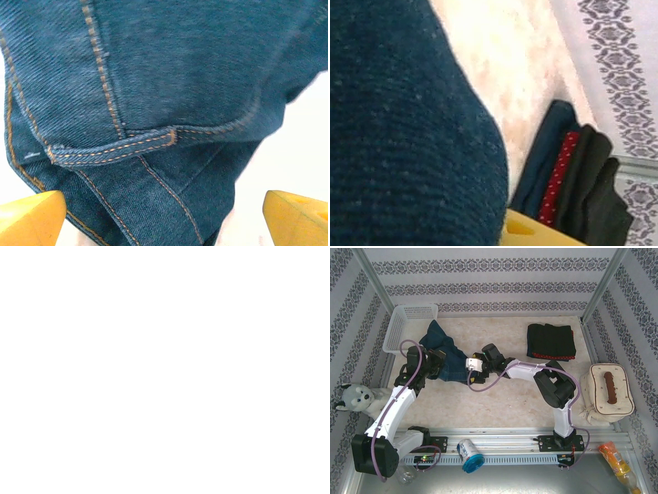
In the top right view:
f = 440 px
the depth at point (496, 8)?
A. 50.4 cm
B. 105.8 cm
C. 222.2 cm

A

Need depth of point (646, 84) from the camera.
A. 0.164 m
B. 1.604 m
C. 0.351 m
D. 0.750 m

D

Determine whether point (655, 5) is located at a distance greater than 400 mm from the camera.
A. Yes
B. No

A

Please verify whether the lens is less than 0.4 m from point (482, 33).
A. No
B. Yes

A

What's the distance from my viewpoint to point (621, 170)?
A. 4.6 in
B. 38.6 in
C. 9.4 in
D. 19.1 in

B

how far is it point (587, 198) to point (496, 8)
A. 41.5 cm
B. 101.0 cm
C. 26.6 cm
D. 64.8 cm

C

